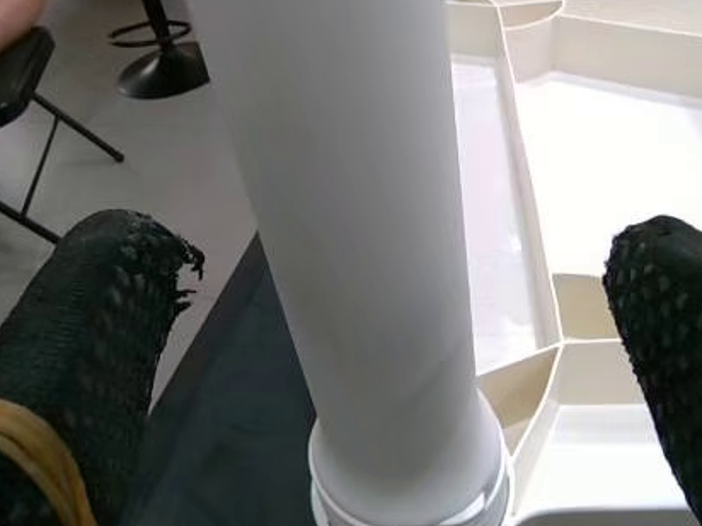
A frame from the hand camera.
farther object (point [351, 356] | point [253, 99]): Point [351, 356]
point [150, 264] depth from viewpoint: 8.6cm
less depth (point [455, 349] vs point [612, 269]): Point [612, 269]
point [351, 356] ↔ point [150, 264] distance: 6.3cm
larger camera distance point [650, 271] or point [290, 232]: Point [290, 232]
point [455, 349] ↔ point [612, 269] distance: 5.7cm
